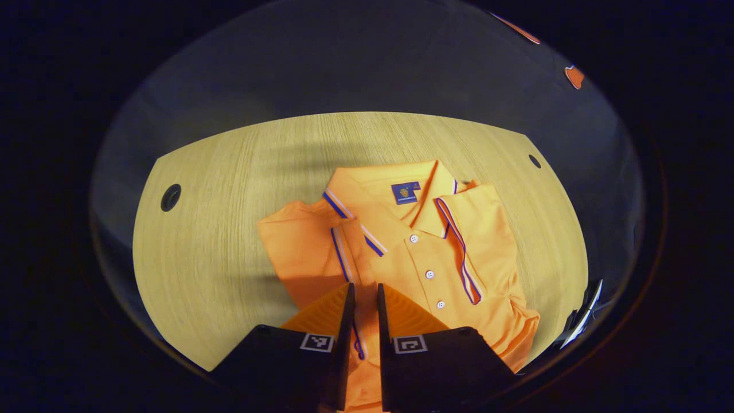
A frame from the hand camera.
Operator: So is point (266, 232) further from the camera than 0.4 m, would you say?
(A) Yes (B) No
Robot: (B)
Operator: Say how far point (311, 94) is from point (246, 112).
(A) 0.23 m (B) 0.13 m
Robot: (B)
Operator: Given 0.08 m, is point (494, 268) nearer the camera than that?
(A) Yes (B) No
Robot: (B)
Operator: How far is point (266, 232) from point (494, 268)?
(A) 0.28 m (B) 0.46 m
Robot: (A)
Operator: What's the distance to point (311, 94) from the camera position?
(A) 0.17 m (B) 0.35 m (C) 0.24 m (D) 0.51 m
Robot: (C)
Operator: the camera and point (221, 187) less than 0.1 m apart?
(A) Yes (B) No
Robot: (B)
